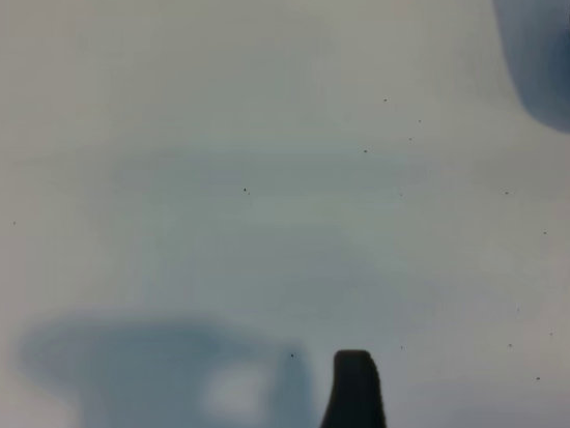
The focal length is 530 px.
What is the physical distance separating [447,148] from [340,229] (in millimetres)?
110

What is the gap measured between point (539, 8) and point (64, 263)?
1.542 ft

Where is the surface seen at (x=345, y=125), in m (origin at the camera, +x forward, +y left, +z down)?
(0.429, -0.049, -0.071)

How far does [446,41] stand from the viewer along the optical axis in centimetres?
47.9

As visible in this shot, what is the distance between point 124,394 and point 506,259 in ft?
0.88

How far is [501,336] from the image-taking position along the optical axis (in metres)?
0.35

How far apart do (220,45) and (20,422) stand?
1.082 feet

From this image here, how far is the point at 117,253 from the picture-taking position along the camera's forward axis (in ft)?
1.24

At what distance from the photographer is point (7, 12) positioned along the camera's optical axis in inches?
19.45

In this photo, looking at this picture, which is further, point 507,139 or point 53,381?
point 507,139

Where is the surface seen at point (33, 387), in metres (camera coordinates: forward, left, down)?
(0.329, 0.153, 0.105)

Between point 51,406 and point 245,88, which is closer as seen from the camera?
point 51,406

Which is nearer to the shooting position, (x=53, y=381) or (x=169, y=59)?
(x=53, y=381)

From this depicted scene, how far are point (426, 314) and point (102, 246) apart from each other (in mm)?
228

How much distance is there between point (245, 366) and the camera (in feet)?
1.11

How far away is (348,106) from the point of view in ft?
1.44

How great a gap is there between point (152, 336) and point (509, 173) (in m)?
0.28

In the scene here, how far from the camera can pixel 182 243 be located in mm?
381

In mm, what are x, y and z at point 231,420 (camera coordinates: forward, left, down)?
(321, 32, 122)

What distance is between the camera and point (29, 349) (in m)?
0.34

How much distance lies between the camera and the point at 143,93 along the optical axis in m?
0.45
